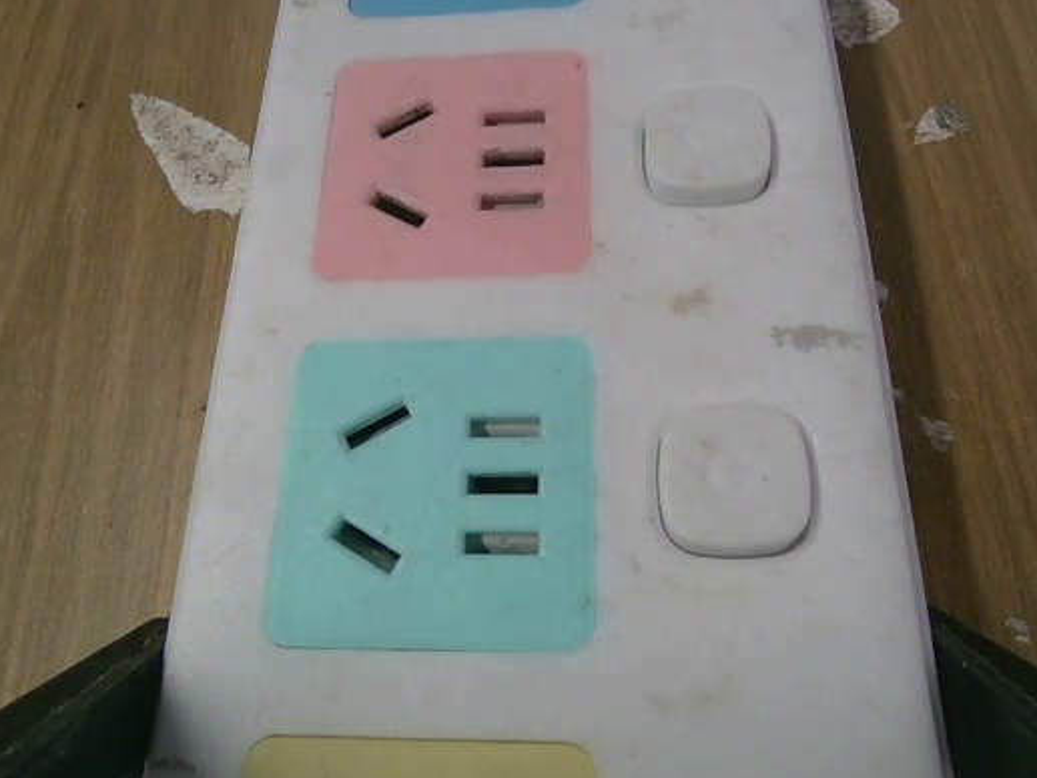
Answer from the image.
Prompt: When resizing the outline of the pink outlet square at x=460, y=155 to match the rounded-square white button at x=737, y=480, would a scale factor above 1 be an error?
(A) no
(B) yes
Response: B

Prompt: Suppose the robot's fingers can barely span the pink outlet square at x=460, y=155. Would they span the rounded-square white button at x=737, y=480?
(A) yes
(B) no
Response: A

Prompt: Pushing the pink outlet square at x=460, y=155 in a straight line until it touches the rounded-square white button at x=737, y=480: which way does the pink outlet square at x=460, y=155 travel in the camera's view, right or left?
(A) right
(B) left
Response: A

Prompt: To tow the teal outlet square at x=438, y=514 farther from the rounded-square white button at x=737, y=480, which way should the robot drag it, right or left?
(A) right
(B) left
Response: B

